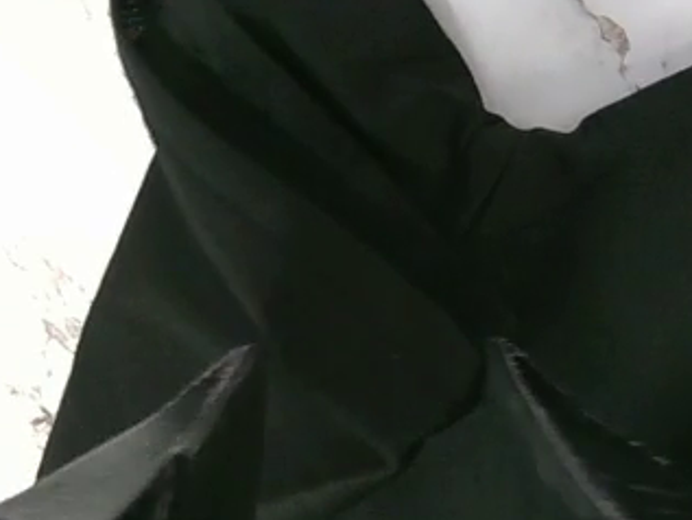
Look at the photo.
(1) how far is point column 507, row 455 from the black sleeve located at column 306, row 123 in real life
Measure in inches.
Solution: My estimate is 2.6 in.
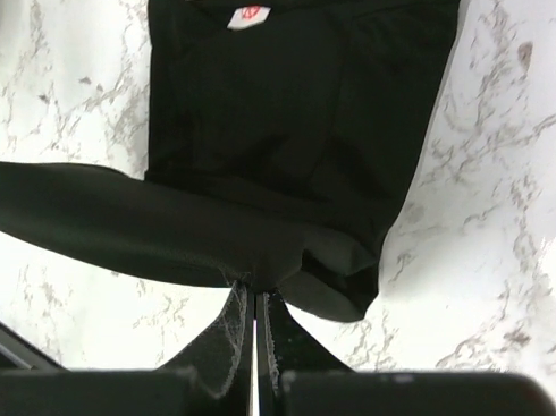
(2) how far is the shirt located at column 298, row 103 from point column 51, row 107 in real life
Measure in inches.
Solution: My estimate is 10.9 in.
